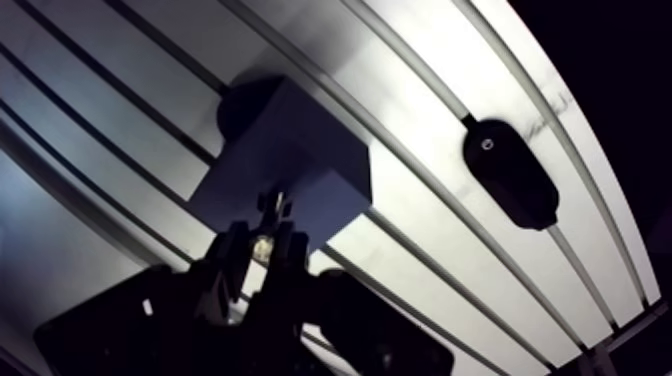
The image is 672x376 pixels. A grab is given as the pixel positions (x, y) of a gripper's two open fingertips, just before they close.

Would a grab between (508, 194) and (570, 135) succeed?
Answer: No

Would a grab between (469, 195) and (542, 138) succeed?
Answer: Yes

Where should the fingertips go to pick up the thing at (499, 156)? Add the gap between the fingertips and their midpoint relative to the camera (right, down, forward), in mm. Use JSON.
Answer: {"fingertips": [[478, 203], [546, 147]], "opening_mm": 67, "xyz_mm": [132, -16, 257]}

